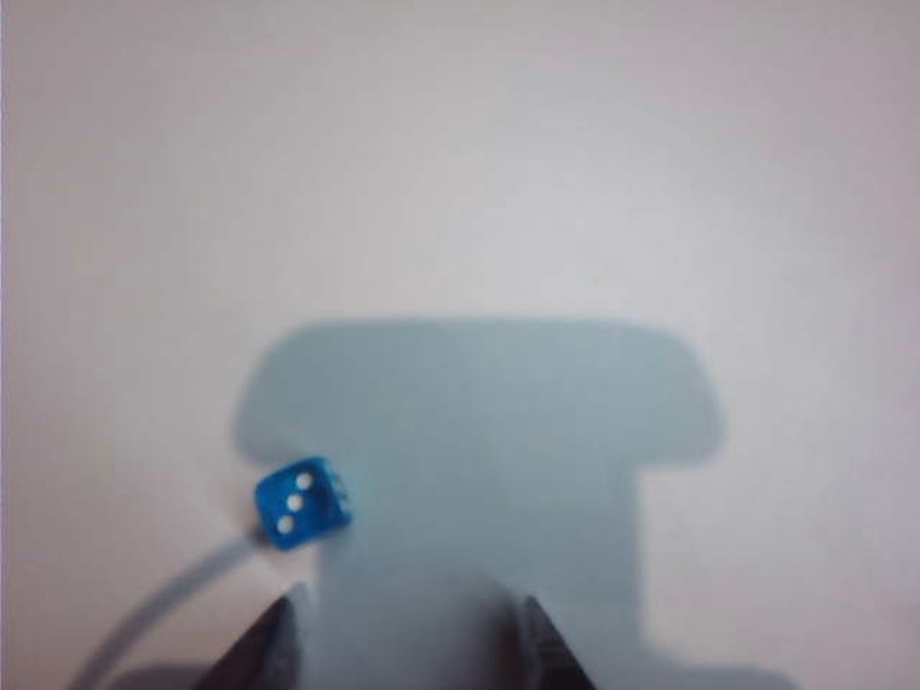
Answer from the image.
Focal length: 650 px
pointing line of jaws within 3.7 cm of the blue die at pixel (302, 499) yes
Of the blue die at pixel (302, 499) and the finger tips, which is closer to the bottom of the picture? the finger tips
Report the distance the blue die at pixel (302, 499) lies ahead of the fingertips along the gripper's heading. ~0.4 in
